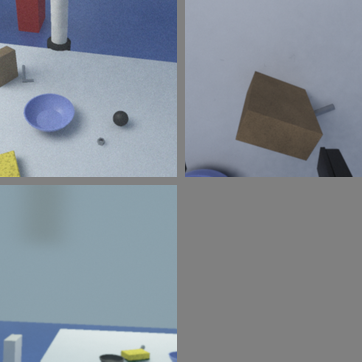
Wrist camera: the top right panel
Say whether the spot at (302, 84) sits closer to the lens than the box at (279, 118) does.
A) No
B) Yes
A
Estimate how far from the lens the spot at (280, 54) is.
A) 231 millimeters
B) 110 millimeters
A
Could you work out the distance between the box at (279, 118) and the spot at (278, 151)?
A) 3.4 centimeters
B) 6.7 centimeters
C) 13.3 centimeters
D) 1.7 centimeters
A
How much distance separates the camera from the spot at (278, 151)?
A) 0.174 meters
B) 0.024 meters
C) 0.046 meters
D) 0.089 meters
A
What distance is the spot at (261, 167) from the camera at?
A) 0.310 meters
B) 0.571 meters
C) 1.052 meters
A
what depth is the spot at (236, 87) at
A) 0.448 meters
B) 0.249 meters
B
